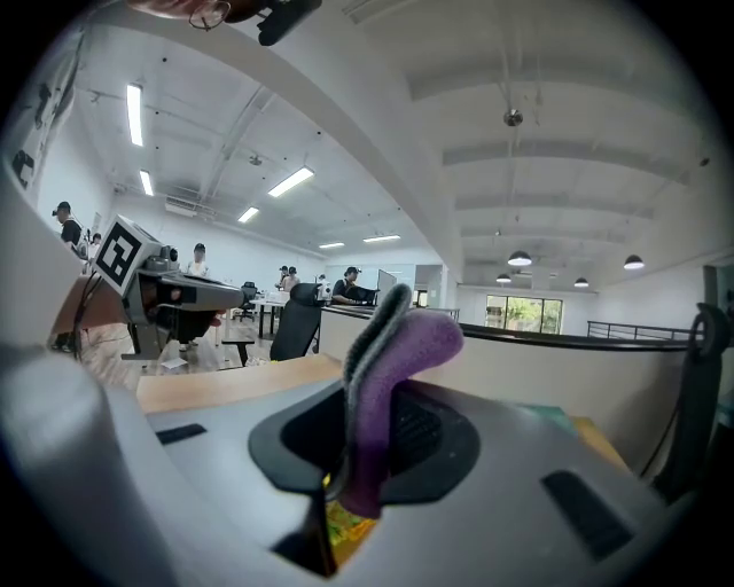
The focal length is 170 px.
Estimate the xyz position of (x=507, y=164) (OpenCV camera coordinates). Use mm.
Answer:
(2350, -2063, 2041)

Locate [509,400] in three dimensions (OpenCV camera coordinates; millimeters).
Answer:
(471, 375, 412)

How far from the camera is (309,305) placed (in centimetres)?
117.2

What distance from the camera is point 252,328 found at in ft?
11.568

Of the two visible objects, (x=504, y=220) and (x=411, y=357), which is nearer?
(x=411, y=357)

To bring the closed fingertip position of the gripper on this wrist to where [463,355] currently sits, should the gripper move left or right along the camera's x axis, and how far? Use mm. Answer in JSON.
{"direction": "right", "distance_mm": 340}

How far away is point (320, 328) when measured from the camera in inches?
36.68

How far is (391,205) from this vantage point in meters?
4.087

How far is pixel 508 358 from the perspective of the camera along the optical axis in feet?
1.456

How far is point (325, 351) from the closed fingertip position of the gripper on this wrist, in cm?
86.7

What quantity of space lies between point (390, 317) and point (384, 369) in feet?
0.084

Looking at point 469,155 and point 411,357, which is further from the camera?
point 469,155

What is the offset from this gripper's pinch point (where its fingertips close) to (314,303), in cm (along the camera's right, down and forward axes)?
(-34.9, 5.4, 103.6)

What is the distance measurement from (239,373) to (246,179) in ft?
14.544

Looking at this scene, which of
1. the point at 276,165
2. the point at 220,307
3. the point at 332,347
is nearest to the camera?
the point at 220,307

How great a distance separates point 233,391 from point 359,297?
1216 mm

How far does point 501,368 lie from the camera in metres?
0.450

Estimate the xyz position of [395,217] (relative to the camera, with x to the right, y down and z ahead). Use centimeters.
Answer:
(76.8, -193.6, 452.8)

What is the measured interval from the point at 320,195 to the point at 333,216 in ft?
3.297

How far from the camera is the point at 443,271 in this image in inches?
185.73

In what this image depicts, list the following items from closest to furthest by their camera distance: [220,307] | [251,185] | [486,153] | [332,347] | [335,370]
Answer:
[220,307] < [335,370] < [332,347] < [486,153] < [251,185]

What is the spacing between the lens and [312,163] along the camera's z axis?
281.8cm

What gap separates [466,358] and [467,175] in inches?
136.00

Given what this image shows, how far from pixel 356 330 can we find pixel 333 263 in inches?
205.32

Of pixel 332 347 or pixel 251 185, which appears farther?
pixel 251 185

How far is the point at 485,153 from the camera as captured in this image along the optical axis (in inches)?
80.49

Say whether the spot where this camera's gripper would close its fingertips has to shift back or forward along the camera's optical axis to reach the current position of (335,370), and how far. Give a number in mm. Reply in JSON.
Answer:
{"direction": "forward", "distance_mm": 594}
